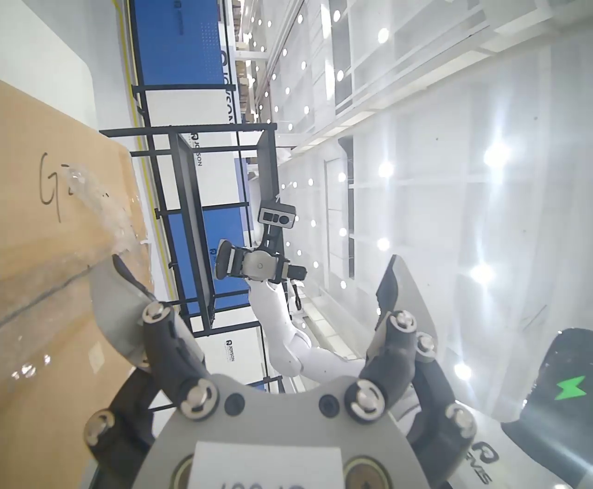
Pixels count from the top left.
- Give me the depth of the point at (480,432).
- Somewhere near 0.30 meters.
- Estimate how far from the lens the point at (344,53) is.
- Maybe 4.15 meters.
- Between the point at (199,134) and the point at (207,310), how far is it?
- They're about 2.45 meters apart.
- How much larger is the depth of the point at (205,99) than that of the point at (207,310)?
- The point at (205,99) sits 1.66 meters further back.
